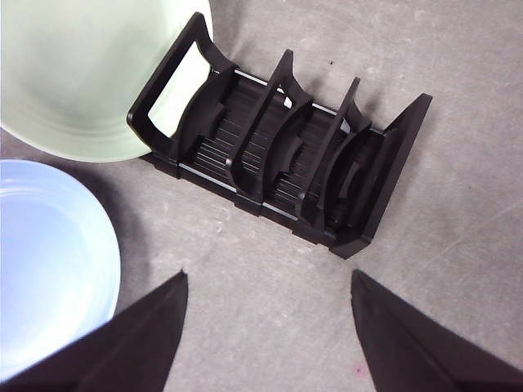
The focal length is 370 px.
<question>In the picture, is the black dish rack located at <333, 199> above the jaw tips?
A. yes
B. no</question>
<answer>A</answer>
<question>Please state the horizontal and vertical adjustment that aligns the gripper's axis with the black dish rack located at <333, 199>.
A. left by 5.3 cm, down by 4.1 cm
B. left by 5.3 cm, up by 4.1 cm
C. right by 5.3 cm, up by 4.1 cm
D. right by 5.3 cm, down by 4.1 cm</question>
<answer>D</answer>
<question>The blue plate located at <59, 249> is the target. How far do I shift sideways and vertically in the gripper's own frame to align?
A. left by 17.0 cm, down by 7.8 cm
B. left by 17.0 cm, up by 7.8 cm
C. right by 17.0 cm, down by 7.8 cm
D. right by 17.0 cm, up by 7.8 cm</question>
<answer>A</answer>
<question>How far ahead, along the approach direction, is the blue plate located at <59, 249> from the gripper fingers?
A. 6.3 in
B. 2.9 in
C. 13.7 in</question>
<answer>A</answer>
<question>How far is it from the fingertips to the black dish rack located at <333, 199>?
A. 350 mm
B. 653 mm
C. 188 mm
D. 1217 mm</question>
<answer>C</answer>
